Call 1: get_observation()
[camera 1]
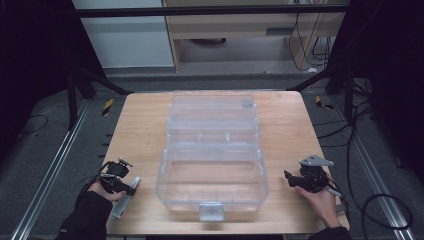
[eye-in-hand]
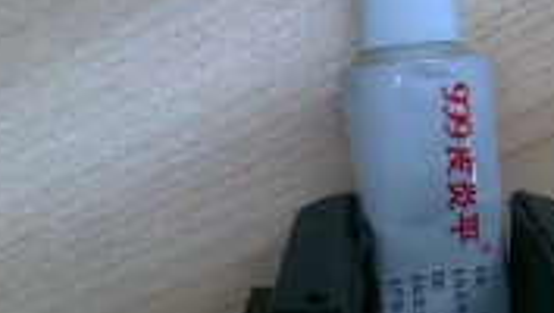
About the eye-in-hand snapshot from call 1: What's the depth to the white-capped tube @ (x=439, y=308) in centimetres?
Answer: around 8.2 centimetres
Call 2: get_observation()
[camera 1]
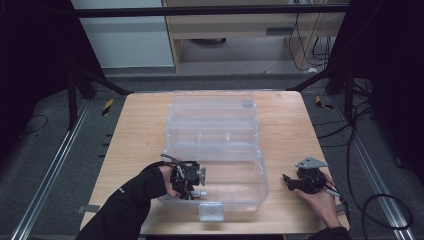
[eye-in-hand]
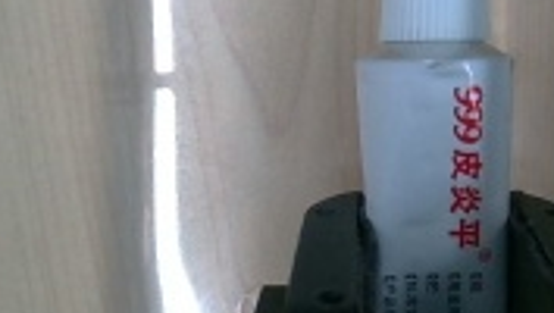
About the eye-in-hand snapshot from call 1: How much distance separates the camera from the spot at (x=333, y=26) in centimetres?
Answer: around 11.1 centimetres
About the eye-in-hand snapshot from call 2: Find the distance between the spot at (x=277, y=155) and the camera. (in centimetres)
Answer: around 13.1 centimetres
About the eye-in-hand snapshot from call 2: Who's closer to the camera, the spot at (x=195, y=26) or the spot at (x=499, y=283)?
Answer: the spot at (x=499, y=283)
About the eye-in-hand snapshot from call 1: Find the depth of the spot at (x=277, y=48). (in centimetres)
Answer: around 11.1 centimetres
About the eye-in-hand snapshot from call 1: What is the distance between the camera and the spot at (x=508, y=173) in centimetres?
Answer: around 10.9 centimetres
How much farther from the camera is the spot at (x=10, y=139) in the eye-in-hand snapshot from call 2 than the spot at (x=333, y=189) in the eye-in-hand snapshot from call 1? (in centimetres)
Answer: 2.1 centimetres
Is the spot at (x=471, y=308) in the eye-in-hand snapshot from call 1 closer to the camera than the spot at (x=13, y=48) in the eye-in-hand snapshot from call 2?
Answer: yes
